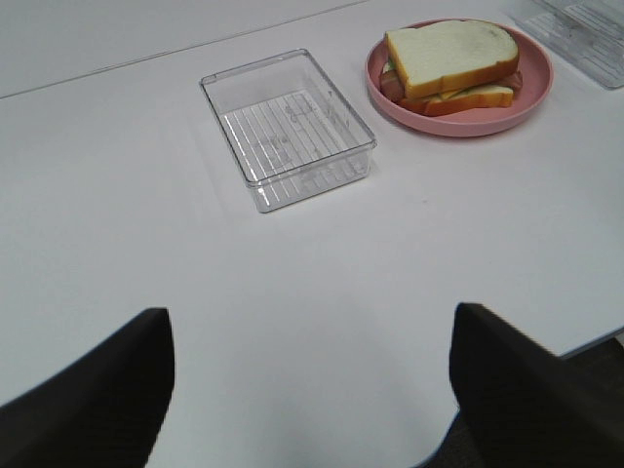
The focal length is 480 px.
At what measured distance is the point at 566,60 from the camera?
0.60m

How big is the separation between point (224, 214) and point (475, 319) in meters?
0.39

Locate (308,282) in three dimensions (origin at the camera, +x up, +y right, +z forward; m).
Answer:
(-0.061, -0.001, 0.420)

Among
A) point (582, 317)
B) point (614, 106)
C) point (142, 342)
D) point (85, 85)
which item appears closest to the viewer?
point (142, 342)

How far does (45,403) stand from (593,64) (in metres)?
0.66

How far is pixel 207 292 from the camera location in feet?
1.38

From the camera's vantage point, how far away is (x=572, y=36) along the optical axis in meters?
0.59

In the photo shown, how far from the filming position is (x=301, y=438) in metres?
0.34

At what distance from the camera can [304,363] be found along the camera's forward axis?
37.3 cm

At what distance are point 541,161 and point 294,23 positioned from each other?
40.5 cm

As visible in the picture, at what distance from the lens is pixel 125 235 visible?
469 millimetres

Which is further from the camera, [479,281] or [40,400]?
[479,281]

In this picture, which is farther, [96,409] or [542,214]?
[542,214]

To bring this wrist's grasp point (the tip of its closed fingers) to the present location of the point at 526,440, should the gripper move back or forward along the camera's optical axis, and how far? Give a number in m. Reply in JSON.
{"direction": "back", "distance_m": 0.035}

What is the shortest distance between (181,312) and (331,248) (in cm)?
14.2

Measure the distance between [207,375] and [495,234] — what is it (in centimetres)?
27.8

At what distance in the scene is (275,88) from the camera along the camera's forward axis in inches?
23.21

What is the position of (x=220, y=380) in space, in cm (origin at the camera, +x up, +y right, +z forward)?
(-12.8, -6.8, 36.8)

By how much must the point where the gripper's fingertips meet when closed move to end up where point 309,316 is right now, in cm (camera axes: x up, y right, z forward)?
(-5.4, 0.0, 27.8)

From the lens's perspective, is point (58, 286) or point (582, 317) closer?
point (582, 317)

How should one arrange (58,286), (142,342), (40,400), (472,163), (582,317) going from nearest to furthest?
1. (40,400)
2. (142,342)
3. (582,317)
4. (58,286)
5. (472,163)

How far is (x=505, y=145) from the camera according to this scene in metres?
0.52

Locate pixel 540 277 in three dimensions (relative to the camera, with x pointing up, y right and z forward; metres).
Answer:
(-0.055, 0.194, 0.408)

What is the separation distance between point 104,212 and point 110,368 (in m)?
0.44

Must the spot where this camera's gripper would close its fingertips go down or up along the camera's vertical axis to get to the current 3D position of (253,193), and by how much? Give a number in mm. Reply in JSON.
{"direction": "up", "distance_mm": 50}

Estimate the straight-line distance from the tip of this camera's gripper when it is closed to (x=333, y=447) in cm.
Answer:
24.8

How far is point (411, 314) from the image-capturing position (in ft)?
1.29
